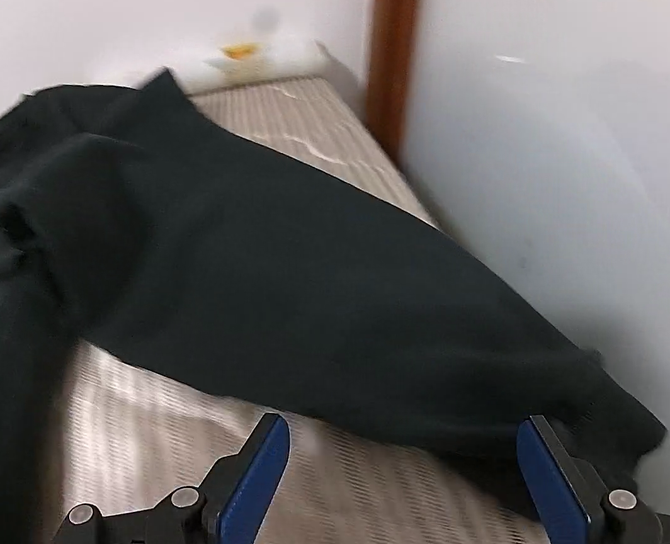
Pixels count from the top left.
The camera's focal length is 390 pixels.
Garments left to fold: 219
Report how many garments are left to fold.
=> There are 219 garments left to fold.
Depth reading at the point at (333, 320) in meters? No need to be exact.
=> approx. 0.16 m
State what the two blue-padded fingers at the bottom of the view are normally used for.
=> Gripping and holding objects.
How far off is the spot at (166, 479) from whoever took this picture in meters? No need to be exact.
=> approx. 0.13 m
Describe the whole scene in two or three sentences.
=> A dark piece of cloth is spread across a beige, striped surface next to a pale wall. A white object with a yellow-orange mark lies at the far end, near a reddish-brown vertical strip. Two gripper fingers with blue pads reach in from the bottom of the view.
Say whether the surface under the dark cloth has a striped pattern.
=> Yes, the surface is striped.
